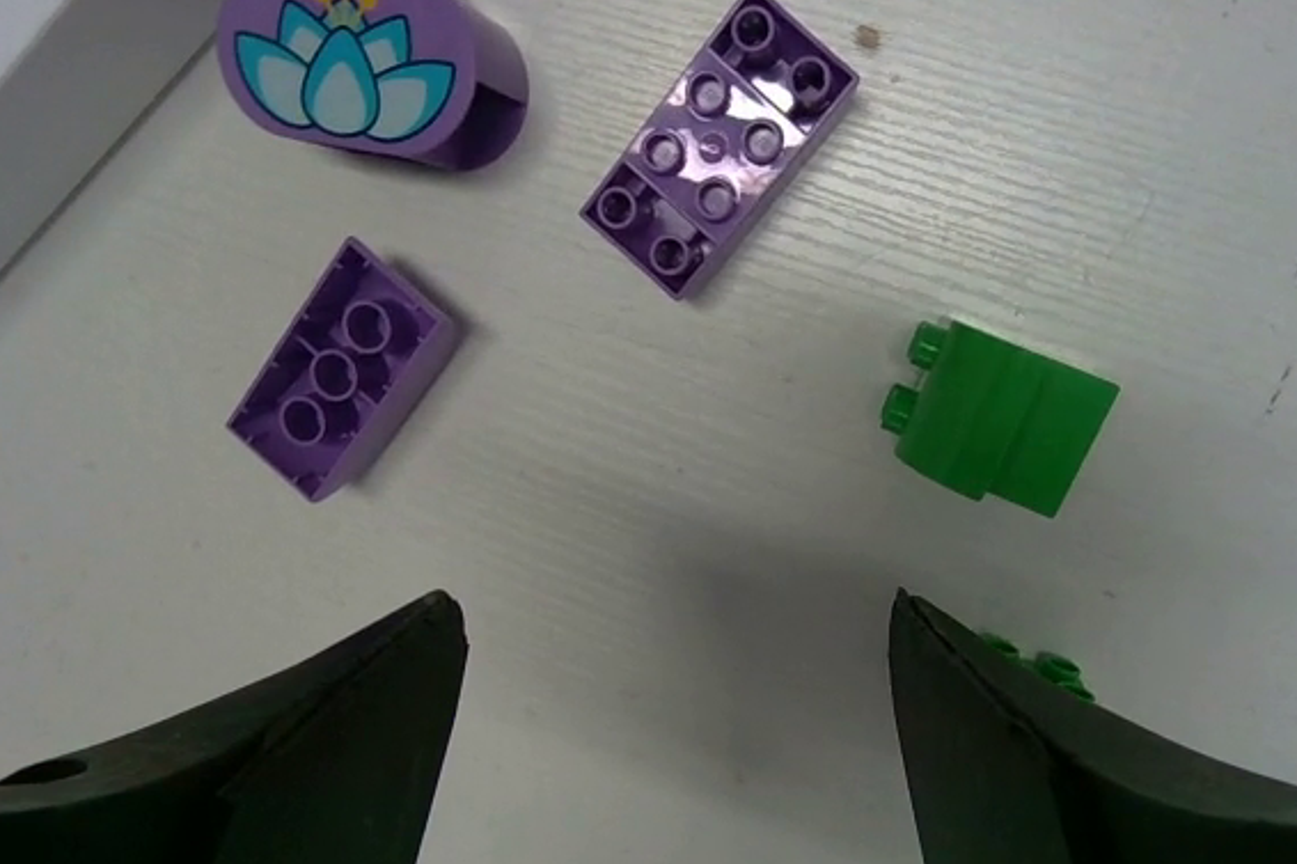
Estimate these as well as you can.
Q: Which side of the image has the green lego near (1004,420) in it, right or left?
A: Right
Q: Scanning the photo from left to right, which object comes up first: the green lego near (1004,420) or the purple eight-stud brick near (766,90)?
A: The purple eight-stud brick
